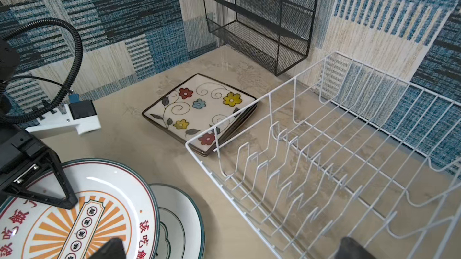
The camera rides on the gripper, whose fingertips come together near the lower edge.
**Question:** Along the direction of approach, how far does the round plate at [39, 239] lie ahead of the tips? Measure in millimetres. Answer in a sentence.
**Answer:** The round plate at [39, 239] is 136mm ahead.

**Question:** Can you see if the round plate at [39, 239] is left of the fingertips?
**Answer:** Yes

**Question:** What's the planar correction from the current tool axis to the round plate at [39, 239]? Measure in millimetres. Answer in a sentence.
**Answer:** Go 260mm to the left and 167mm down.

